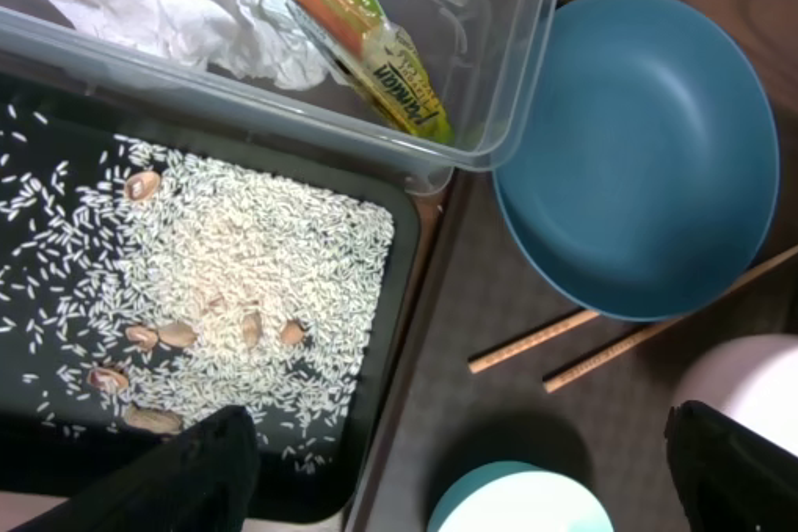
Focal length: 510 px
**Please give the horizontal and the vertical move that line up the jaws with the black tray at (18, 455). In inches, please. Positive means right and down.**
[-8.9, +5.4]

**I need the distance from the fingertips to the dark blue bowl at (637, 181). In inches, please.**
12.0

**If the end effector travels 10 in straight along where it's pointed, does it stop short of the black tray at (18, 455)? (Y/N)**
N

